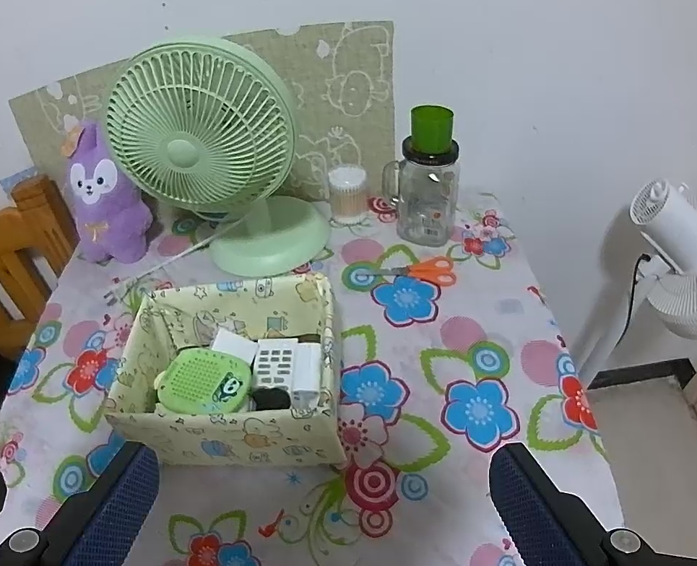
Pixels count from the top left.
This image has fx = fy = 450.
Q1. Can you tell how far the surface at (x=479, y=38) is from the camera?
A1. approximately 551 millimetres

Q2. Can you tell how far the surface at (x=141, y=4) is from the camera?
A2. approximately 473 millimetres

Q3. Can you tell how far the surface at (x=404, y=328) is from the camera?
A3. approximately 506 millimetres

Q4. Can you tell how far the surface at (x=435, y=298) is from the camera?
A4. approximately 539 millimetres

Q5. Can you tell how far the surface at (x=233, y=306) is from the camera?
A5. approximately 443 millimetres

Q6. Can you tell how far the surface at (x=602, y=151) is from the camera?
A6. approximately 675 millimetres

